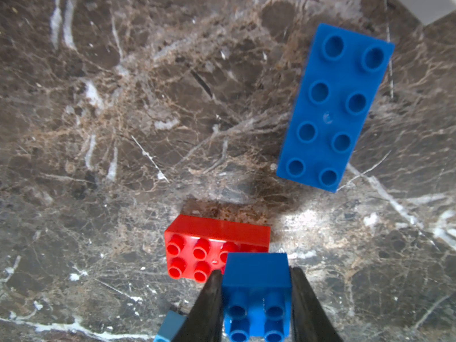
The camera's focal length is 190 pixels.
(1) Does the direction the gripper faces take it within 2cm of the red brick at (197, 254)?
(A) No (B) Yes
Solution: A
(2) Sideways distance, fingertips to the dark blue long brick at (335, 109)?
(A) left: 3.4cm (B) right: 3.4cm
Solution: B
(3) Could you work out the full three-part move from my fingertips to the small blue brick at (256, 307)?
Solution: left: 0.1cm, then down: 0.2cm, then back: 1.2cm
(4) Distance the end effector must still advance to draw level with the red brick at (197, 254)?
Solution: 1.9cm
(5) The dark blue long brick at (335, 109): how far above or below the gripper axis, as the wrist camera sees it?
(A) up: 7.2cm (B) down: 7.2cm
Solution: A
